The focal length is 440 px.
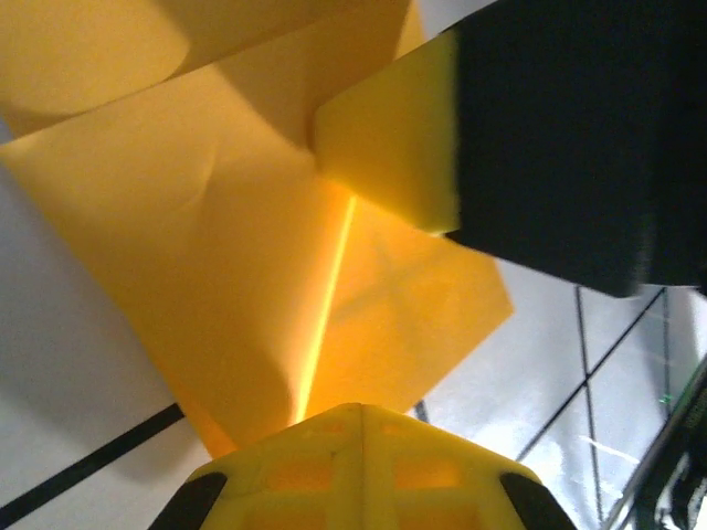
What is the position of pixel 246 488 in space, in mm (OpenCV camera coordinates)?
(-15, 31, 61)

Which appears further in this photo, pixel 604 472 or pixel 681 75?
pixel 604 472

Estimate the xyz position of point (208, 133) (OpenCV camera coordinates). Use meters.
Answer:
(-0.028, -0.026, 0.086)

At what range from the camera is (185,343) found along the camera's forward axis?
0.088 m

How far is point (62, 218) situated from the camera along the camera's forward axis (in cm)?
7.3

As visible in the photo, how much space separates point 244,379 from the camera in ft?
0.316

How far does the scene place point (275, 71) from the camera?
9.3cm

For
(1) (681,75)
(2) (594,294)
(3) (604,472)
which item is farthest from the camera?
(3) (604,472)

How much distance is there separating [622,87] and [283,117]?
6.3 cm

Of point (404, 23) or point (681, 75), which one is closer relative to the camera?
point (681, 75)

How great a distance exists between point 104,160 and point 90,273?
2.0 centimetres

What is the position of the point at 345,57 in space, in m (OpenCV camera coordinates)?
(-0.001, -0.050, 0.103)

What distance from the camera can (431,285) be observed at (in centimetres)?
13.2

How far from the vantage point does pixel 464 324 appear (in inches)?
5.66

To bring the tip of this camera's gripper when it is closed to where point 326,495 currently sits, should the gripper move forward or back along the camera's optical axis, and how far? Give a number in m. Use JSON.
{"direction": "back", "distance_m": 0.034}

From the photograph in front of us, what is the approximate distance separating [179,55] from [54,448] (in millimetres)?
74

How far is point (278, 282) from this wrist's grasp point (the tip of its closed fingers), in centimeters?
3.6

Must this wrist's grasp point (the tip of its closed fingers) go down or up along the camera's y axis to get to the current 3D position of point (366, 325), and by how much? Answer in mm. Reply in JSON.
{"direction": "up", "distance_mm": 19}

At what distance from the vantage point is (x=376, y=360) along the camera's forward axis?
0.121 metres

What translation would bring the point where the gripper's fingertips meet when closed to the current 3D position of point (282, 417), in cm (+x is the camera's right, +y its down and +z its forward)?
(-1.8, 0.1, 0.9)

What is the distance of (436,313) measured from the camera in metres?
0.135

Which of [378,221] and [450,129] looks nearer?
[450,129]

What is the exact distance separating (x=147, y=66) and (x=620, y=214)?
0.084 metres

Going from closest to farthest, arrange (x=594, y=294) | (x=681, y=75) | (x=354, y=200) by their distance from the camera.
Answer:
(x=681, y=75) < (x=354, y=200) < (x=594, y=294)

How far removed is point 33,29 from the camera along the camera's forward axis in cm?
6.8

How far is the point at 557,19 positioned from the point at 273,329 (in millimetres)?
78

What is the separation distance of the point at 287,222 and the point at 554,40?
61 mm
